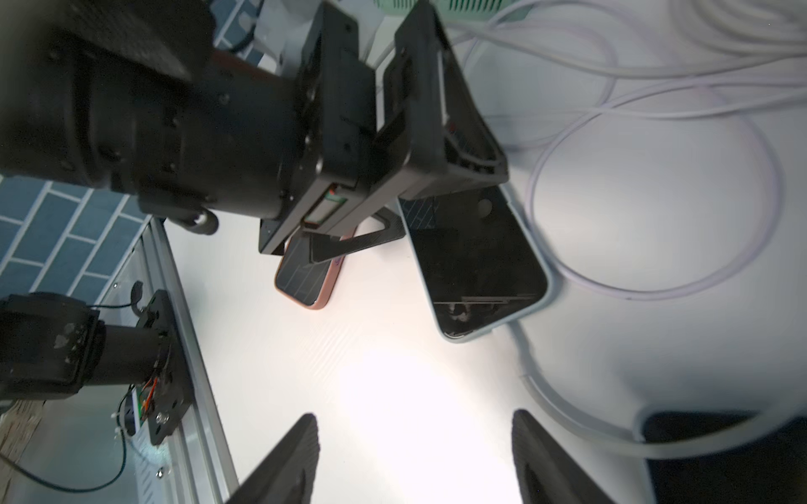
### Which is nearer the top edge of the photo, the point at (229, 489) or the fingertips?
The fingertips

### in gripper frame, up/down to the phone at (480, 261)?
Up by 0.008 m

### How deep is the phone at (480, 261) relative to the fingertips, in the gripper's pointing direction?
Approximately 0.095 m

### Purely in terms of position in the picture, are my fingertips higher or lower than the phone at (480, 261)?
Lower

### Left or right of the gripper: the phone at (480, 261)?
Right

